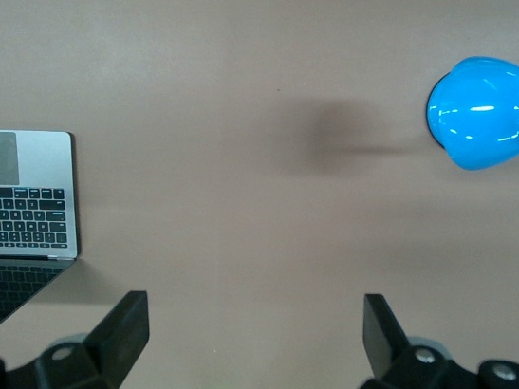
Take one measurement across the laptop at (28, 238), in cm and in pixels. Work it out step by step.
True span ≈ 25.5 cm
Endpoints: (28, 131), (28, 300)
Span in pixels = 300 - 131 = 169 px
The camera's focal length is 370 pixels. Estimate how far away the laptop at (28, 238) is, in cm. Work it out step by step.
Depth = focal length · true span / span in pixels = 370 · 25.5 / 169 = 55.8 cm
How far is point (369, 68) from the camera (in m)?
0.576
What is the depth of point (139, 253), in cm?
61.4
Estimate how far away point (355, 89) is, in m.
0.580
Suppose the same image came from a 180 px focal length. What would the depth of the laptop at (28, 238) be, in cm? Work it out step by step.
Depth = focal length · true span / span in pixels = 180 · 25.5 / 169 = 27.2 cm
